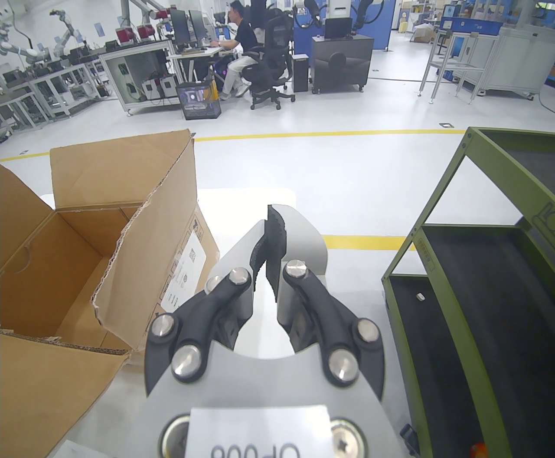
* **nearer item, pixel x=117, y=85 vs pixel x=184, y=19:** pixel x=184, y=19
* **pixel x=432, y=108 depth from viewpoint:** 227 cm
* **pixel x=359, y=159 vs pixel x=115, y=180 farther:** pixel x=359, y=159
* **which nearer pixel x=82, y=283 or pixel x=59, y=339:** pixel x=59, y=339
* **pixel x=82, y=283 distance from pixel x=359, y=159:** 181 cm
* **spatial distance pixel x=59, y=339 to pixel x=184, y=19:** 351 cm
